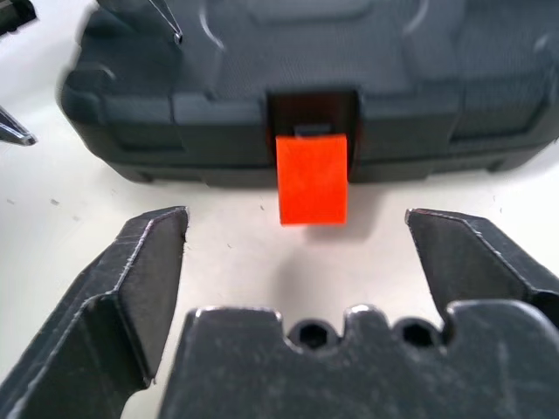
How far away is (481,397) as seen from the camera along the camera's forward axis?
0.043 meters

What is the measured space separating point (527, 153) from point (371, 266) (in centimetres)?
8.7

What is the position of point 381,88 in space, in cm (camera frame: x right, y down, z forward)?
(4.1, -4.7, 13.3)

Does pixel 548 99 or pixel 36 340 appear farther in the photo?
pixel 548 99

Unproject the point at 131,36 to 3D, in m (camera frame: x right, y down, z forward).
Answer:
(-0.072, -0.087, 0.170)

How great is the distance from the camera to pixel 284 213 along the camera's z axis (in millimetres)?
142

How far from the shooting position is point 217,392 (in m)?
0.044

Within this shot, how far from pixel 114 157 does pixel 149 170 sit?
0.057 feet

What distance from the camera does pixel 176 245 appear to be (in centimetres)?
9.1

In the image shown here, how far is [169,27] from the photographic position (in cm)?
16.1

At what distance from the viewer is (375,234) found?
0.521 feet

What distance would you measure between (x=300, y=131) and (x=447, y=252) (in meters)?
0.079

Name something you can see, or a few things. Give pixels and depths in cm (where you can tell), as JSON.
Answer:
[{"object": "case", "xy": [314, 87]}, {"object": "latch", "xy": [313, 178], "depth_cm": 13.7}]

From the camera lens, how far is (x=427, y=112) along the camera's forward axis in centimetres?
13.2

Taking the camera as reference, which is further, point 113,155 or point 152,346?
point 113,155

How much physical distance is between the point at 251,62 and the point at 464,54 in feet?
0.286

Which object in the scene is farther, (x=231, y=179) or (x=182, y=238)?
(x=231, y=179)

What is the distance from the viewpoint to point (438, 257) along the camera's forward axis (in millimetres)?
88
